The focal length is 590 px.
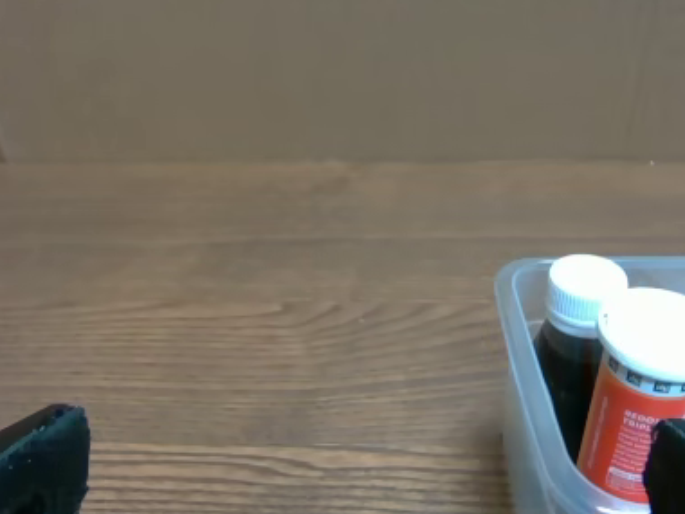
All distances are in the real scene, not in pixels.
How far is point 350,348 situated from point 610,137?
15.44 inches

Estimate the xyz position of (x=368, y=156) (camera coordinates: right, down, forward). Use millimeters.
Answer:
(28, -108, 620)

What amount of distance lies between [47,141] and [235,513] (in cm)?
51.7

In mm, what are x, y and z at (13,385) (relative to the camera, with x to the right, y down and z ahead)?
(-194, 75, 356)

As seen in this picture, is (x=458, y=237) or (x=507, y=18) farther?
(x=507, y=18)

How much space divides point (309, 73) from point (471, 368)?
14.02 inches

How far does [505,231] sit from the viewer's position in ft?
1.582

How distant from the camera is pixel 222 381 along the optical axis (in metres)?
0.349

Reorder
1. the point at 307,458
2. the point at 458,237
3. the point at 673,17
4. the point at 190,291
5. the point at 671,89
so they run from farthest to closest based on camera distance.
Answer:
1. the point at 671,89
2. the point at 673,17
3. the point at 458,237
4. the point at 190,291
5. the point at 307,458

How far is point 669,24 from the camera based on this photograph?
1.721ft

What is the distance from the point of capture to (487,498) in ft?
0.904

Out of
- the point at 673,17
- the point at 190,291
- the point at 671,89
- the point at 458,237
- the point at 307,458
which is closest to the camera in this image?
the point at 307,458

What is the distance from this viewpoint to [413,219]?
507mm

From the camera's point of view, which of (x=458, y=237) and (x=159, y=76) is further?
(x=159, y=76)

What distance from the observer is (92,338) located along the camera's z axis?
0.390 m

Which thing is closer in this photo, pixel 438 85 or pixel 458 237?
pixel 458 237

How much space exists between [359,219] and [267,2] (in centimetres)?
22.6

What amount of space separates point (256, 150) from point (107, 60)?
0.564ft

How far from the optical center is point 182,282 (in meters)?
0.440

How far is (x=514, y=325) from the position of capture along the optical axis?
0.756ft

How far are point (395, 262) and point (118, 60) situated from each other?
0.361 meters

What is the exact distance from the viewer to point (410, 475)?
11.35 inches

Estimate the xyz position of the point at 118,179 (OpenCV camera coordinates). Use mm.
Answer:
(-229, -80, 605)
